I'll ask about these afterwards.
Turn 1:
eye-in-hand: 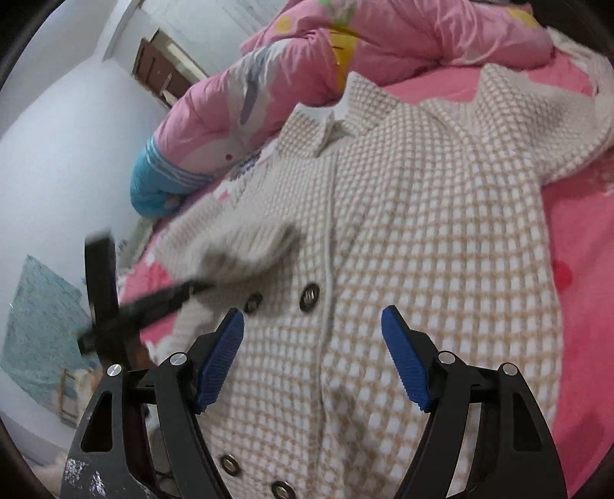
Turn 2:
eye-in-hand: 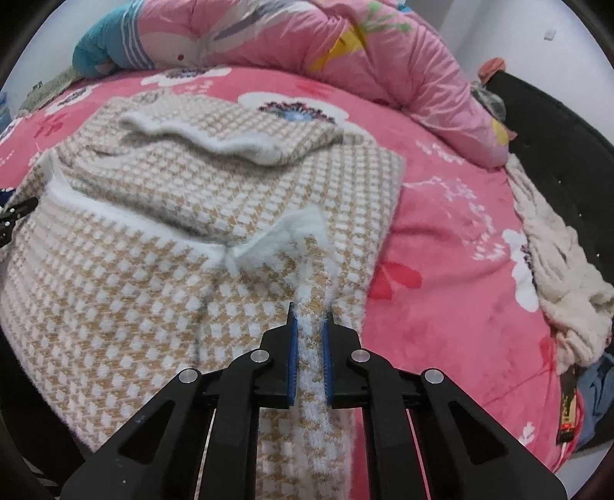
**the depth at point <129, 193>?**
13 cm

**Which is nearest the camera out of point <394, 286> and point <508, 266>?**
Point <394, 286>

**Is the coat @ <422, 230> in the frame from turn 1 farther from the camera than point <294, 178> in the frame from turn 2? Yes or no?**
No

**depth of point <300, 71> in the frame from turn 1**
42 cm

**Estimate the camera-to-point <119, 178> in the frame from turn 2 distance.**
14 cm

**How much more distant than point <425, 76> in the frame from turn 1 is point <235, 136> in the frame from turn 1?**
28 cm

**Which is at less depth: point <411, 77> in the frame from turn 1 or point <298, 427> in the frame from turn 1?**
Point <298, 427> in the frame from turn 1

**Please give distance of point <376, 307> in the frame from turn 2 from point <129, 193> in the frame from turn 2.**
21 cm

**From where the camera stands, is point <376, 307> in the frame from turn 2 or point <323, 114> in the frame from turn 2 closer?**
Point <376, 307> in the frame from turn 2

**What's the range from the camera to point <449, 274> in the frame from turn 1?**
12 cm

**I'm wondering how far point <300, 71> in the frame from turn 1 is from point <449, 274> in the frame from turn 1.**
53 cm

